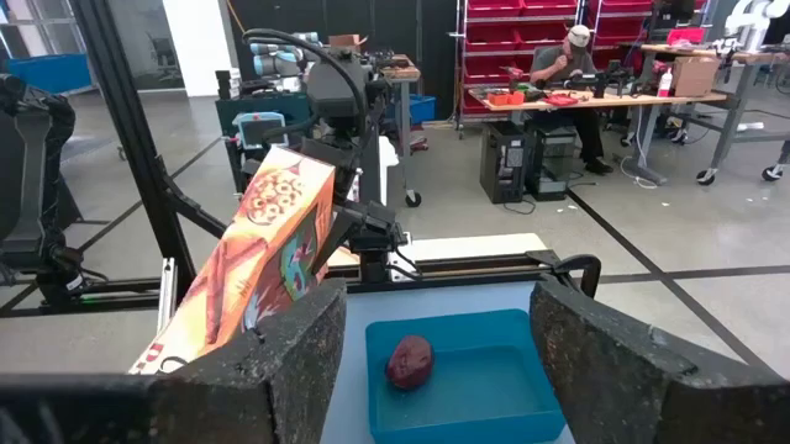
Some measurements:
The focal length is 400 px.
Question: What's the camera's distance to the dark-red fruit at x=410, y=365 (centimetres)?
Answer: 55.3

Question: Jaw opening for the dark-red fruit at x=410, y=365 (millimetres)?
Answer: 57

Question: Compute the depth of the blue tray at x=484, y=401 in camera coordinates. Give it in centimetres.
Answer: 54.9

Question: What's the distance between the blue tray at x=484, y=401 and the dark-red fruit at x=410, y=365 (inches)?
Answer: 4.5

